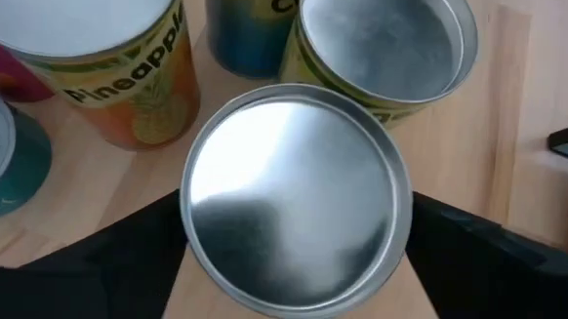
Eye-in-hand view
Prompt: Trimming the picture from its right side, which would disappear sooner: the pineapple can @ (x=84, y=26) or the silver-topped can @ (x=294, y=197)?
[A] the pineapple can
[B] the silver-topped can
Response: B

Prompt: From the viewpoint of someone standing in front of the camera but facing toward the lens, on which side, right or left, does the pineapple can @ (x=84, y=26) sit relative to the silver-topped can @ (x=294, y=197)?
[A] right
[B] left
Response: A

